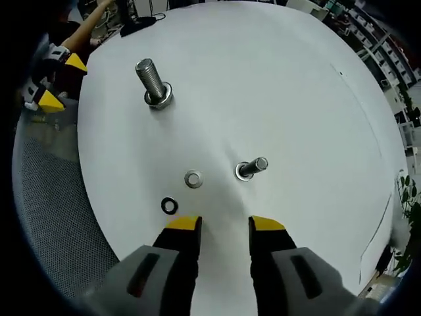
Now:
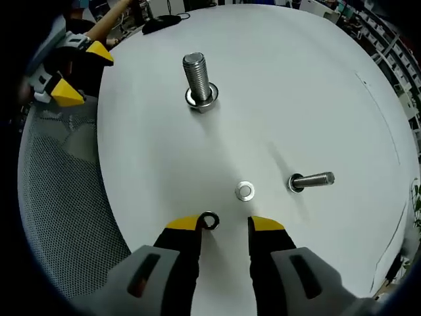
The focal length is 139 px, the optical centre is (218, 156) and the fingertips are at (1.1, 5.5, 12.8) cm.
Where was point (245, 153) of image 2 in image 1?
[194, 144]
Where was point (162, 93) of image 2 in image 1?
[129, 94]
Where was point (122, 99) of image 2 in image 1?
[97, 102]
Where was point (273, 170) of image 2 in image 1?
[223, 159]
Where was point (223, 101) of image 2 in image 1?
[179, 97]
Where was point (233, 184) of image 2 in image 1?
[183, 172]
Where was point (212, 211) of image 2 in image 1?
[171, 197]
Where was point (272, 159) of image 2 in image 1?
[222, 150]
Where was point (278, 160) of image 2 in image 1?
[228, 150]
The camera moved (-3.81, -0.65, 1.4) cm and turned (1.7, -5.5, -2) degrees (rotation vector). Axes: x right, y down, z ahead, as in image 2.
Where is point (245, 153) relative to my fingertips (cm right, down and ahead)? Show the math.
In image 1: (194, 144)
Lens distortion: small
Without the rotation = (194, 144) rotated by (-1.7, 5.5, 2) degrees = (208, 148)
Disparity in x = 208 - 245 = -37 px
Pixels from centre = 208 - 218 = -10 px
Depth = (focal length * move right - pixels from centre * move ahead) / disparity = (139 * (-3.81) - (-10) * 1.4) / (-37) = (-529.59 - (-14)) / (-37) = -515.59 / (-37) = 13.9 cm
Right of the camera = (x - centre x) * depth / focal length = (245 - 218) * 13.9 / 139 = 2.7 cm
Down from the camera = (y - centre y) * depth / focal length = (153 - 156) * 13.9 / 139 = -0.3 cm
Offset = (right, down, depth) - fingertips = (2.7, -0.3, 13.9) - (1.1, 5.5, 12.8) = (1.6, -5.8, 1.1) cm
Between the fingers? no
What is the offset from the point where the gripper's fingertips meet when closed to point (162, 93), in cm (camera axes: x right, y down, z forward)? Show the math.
In image 1: (129, 94)
Lens distortion: too large to triangulate
Estimated depth: about 16.4 cm
Right of the camera: about -7.7 cm
Down from the camera: about -8.6 cm
Offset = (right, down, depth) - fingertips = (-7.7, -8.6, 16.4) - (1.1, 5.5, 12.8) = (-8.8, -14.1, 3.6) cm
Between the fingers? no
